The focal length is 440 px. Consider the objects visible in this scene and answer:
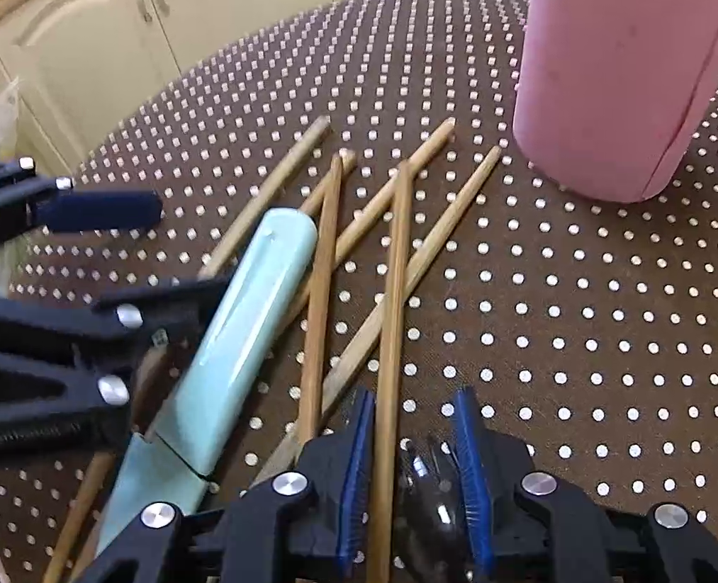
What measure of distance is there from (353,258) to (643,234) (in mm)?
128

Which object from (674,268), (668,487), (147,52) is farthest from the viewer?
(147,52)

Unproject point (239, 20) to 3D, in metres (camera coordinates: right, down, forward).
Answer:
(-0.317, -0.668, 0.916)

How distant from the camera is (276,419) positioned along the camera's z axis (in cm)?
14.3

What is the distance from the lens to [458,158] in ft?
0.643

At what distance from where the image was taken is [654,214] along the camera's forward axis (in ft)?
0.547

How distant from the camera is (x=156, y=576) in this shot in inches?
2.28

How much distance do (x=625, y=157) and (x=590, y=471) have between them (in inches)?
4.98

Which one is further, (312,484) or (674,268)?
(674,268)

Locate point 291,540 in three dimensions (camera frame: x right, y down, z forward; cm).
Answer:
(-1.4, 4.6, 7.2)

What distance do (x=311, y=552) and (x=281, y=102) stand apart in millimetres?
232

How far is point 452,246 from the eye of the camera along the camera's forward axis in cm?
17.3

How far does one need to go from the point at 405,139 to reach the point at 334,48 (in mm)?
116

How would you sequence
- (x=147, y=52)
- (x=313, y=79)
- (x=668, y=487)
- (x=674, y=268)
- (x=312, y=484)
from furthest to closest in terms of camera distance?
(x=147, y=52) → (x=313, y=79) → (x=674, y=268) → (x=668, y=487) → (x=312, y=484)

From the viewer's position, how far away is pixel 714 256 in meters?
0.151

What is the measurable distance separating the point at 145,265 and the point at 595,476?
20.3 centimetres

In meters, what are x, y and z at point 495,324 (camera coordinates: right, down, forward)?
(0.049, 0.012, 0.154)

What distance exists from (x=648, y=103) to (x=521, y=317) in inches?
3.85

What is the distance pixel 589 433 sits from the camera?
0.128m

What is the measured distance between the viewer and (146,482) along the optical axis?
0.415ft

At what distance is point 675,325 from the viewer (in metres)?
0.140

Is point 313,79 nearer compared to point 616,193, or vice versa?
point 616,193

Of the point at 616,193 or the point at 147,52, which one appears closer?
the point at 616,193
